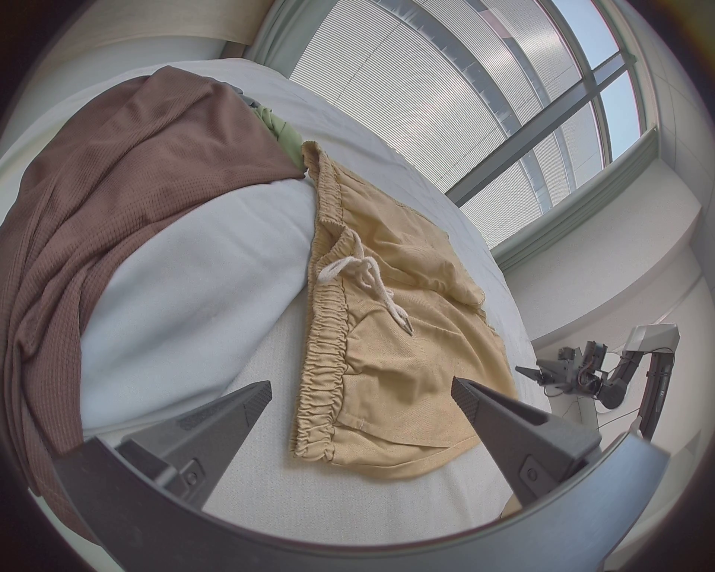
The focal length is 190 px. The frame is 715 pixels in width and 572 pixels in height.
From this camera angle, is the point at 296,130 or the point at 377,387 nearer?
the point at 377,387

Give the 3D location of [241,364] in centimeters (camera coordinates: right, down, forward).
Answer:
(-7.3, 4.8, 10.4)

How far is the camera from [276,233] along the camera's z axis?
142mm

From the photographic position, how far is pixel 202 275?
8.9cm

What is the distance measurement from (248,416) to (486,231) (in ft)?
6.345

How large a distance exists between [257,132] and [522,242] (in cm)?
206.0

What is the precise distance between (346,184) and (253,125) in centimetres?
12.9

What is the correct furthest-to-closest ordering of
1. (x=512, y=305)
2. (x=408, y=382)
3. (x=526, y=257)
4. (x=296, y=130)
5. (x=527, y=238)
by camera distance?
1. (x=526, y=257)
2. (x=527, y=238)
3. (x=512, y=305)
4. (x=296, y=130)
5. (x=408, y=382)

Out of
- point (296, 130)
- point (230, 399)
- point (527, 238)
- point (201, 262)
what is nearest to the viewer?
point (230, 399)

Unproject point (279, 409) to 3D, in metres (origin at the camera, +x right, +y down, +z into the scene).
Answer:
(-0.051, 0.081, 0.109)

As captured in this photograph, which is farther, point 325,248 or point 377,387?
point 325,248

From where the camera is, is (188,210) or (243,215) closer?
(188,210)

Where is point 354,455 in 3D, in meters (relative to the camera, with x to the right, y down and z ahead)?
(-0.002, 0.117, 0.107)

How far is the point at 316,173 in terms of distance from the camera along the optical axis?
0.204m

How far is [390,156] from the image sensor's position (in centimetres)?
69.7

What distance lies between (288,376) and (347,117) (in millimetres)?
1020

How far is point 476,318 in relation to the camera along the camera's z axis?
0.350 meters

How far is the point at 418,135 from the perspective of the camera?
979mm

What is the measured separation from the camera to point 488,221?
1405 mm

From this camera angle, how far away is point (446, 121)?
890 mm

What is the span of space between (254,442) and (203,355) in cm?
6.1

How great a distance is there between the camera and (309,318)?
14.6 centimetres

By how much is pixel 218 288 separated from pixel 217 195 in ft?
0.225
